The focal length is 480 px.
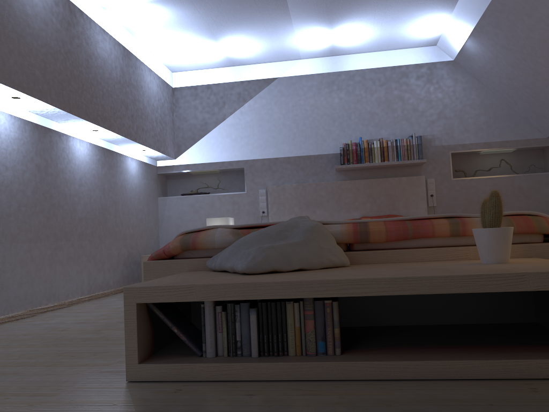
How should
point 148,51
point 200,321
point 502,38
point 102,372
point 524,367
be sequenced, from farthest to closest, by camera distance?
1. point 148,51
2. point 502,38
3. point 200,321
4. point 102,372
5. point 524,367

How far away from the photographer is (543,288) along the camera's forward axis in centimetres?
137

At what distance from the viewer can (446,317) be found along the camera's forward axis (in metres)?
1.93

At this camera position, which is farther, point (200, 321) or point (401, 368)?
point (200, 321)

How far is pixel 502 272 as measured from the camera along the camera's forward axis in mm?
1421

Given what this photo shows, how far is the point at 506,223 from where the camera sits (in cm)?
209

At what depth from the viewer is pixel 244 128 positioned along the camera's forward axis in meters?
5.31

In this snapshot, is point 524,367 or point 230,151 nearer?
point 524,367

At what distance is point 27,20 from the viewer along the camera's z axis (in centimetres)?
292

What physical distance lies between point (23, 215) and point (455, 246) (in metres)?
2.65

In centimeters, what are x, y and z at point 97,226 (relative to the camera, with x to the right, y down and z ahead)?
(-151, 18, 404)

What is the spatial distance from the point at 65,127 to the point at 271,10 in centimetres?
196

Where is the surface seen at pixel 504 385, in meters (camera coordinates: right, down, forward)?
(0.64, 0.50, 1.33)

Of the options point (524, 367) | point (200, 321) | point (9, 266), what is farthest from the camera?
point (9, 266)

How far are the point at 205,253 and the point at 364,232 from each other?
77 cm

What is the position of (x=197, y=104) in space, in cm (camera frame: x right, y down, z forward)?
(-88, -115, 541)

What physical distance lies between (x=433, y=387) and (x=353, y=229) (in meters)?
0.94

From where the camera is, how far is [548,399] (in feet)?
3.95

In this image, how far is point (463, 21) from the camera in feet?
14.0

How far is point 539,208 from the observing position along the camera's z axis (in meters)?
4.82

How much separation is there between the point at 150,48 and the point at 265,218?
2.11m

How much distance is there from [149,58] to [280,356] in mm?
4036

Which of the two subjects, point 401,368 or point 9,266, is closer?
point 401,368
